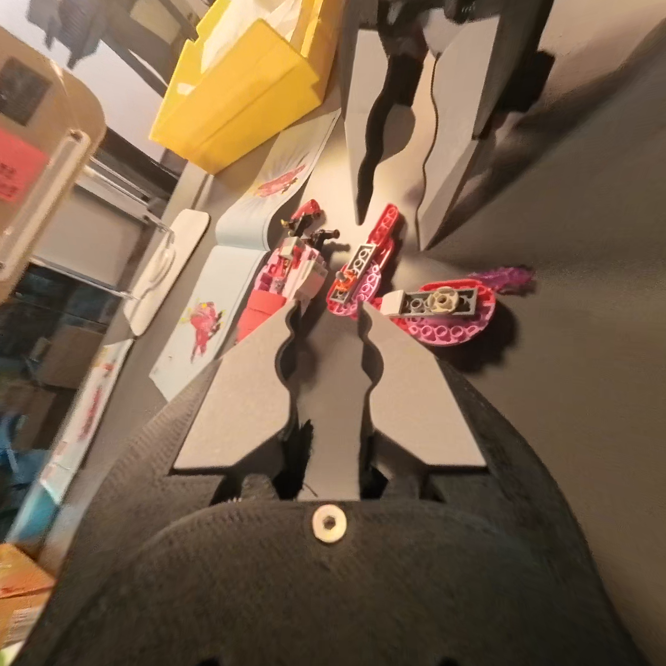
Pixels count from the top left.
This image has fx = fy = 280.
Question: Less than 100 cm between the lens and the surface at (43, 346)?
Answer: nope

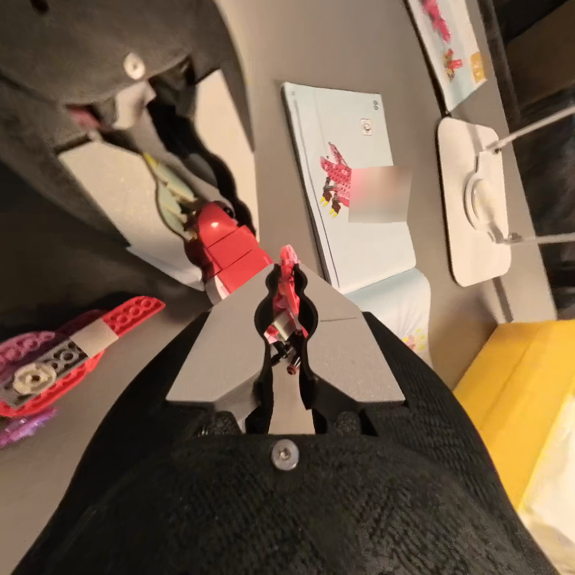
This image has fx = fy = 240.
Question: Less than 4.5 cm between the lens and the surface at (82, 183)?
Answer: nope

